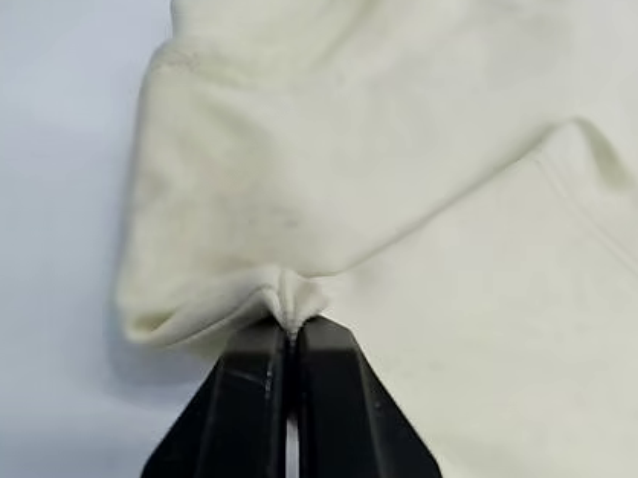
As seen in the photo, which lies farther from the camera: the spot at pixel x=284, y=103 or the spot at pixel x=196, y=301? -> The spot at pixel x=284, y=103
the depth at the spot at pixel x=385, y=214? -> ~121 millimetres
what depth is the spot at pixel x=145, y=145 at -> ~115 millimetres
Estimate how far from the lens the spot at pixel x=309, y=264 is. -> ~107 millimetres
Guess how far the spot at pixel x=237, y=177 is from the lens. -> ~116 millimetres
